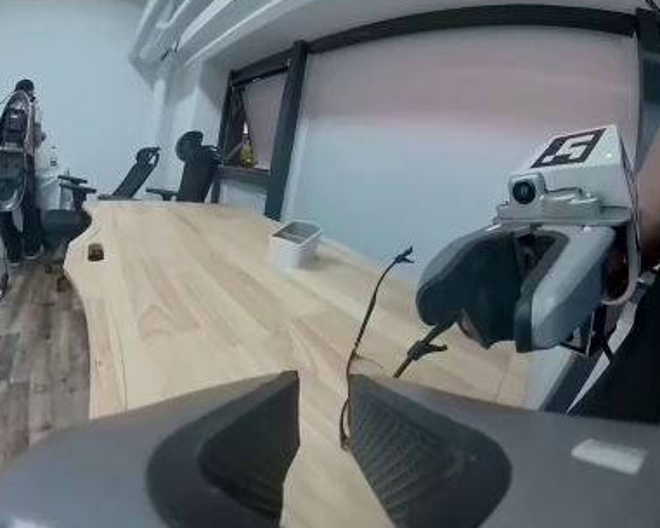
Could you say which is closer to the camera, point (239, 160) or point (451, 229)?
point (451, 229)

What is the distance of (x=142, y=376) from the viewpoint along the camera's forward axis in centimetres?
21.6

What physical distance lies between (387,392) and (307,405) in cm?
18.0

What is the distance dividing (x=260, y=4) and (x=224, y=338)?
6.108 feet

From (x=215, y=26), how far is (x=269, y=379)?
91.76 inches

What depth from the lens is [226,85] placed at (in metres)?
1.872

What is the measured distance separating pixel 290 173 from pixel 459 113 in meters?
1.044

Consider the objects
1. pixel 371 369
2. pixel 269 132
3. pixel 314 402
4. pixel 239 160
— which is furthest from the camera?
pixel 239 160

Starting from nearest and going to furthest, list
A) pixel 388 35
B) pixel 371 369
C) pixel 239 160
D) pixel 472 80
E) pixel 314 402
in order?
1. pixel 314 402
2. pixel 371 369
3. pixel 472 80
4. pixel 388 35
5. pixel 239 160

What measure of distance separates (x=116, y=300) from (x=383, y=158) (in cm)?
115.6

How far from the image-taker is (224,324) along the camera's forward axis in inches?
13.19

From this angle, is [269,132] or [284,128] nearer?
[284,128]

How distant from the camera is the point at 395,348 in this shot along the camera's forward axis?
36.2 centimetres

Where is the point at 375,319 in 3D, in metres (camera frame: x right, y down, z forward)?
(0.077, 0.095, 0.439)

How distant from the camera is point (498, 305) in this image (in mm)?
158

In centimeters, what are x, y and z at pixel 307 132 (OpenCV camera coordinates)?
(-13.2, -79.0, 144.8)

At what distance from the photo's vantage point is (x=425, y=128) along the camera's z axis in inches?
39.47

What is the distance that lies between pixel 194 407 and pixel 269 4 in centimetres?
186.0

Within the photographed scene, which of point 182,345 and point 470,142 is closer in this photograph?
point 182,345

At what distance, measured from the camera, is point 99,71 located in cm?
163.6

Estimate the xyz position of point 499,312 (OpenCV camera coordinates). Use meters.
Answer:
(0.113, 0.034, 0.158)

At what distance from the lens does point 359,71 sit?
116.0 centimetres

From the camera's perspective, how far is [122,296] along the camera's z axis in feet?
1.057
